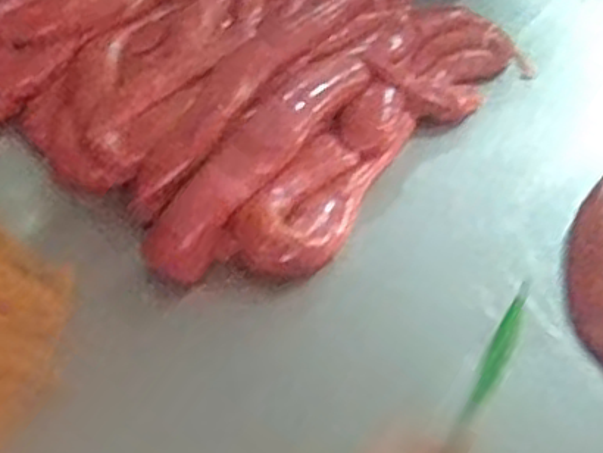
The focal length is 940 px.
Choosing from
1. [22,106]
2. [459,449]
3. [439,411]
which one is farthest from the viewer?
[22,106]

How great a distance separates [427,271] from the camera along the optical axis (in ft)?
2.18

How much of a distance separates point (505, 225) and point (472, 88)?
129 millimetres

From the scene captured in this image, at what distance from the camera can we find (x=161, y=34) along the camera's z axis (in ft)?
2.49

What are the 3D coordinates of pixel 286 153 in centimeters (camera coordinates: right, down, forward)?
(-1.1, -5.2, 66.3)

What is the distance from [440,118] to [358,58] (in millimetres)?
82

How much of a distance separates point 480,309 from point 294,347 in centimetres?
13.0

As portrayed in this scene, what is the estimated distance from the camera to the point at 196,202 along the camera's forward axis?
651 mm

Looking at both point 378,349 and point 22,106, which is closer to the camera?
point 378,349

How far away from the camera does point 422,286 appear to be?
2.171 ft

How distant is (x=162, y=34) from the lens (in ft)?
2.49

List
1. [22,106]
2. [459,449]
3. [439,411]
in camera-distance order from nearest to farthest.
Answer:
[459,449] → [439,411] → [22,106]

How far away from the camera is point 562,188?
2.427 feet

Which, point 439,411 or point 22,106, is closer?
point 439,411

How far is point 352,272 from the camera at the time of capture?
65.9cm

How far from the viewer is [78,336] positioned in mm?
607

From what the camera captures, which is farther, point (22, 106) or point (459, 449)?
point (22, 106)

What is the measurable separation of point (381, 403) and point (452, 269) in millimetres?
108

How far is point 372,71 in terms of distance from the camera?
2.378ft

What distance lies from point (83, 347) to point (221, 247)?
0.351ft

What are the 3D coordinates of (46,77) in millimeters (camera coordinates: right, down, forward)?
(-196, -116, 730)

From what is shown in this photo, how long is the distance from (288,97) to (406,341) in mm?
198

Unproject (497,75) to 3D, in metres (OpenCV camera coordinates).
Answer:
(0.170, -0.130, 0.794)
